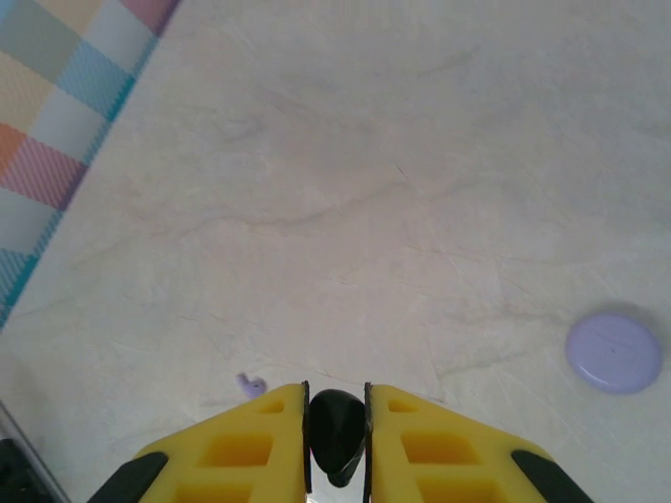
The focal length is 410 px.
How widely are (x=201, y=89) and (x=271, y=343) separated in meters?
0.384

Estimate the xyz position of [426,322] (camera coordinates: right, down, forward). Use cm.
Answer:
(7.5, 5.5, 32.5)

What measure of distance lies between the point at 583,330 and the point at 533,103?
192 mm

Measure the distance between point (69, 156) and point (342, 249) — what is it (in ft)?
1.828

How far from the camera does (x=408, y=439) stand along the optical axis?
0.068 metres

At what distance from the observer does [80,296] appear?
550mm

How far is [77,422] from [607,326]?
0.537 meters

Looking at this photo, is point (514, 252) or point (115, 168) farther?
point (115, 168)

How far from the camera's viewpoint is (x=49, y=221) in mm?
683

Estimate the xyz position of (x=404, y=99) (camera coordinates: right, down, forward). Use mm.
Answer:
(72, -151, 403)

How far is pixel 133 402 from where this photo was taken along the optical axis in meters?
0.442

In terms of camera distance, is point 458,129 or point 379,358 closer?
point 379,358

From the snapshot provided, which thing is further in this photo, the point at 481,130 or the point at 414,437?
the point at 481,130

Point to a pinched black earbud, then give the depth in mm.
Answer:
(336,428), 83 mm

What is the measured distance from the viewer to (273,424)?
71mm

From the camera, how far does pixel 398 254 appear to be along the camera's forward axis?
0.354 meters

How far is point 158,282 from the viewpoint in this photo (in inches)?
19.09

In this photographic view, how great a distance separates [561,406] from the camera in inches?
10.47
